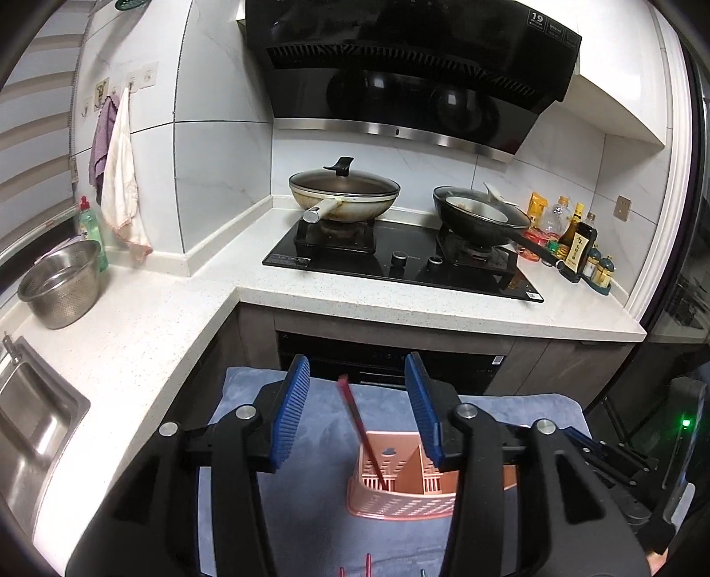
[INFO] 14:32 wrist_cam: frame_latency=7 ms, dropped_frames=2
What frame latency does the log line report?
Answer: 7 ms
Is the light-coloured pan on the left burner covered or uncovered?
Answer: Covered with a lid
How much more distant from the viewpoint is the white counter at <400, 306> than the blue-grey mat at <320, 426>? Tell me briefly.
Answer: The white counter at <400, 306> sits 18.9 centimetres further back.
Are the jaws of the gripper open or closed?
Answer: Open
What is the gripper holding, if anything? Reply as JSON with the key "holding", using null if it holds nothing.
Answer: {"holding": null}
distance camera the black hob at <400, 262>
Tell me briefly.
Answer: 67.1 centimetres.
